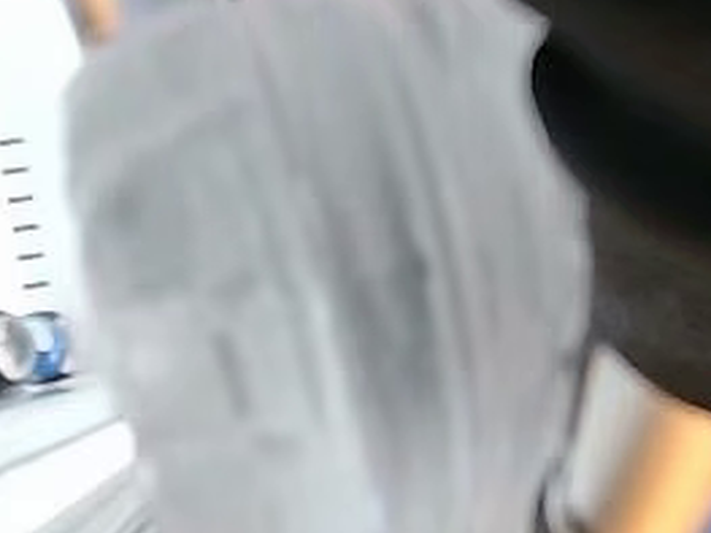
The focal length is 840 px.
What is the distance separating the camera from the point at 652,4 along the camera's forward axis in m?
0.06

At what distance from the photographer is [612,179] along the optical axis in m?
0.07

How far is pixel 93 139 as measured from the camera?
13.7cm

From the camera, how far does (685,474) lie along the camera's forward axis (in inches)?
5.49

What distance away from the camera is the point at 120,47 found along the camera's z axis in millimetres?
143

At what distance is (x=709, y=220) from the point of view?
71 mm

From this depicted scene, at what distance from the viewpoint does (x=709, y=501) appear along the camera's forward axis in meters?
0.15
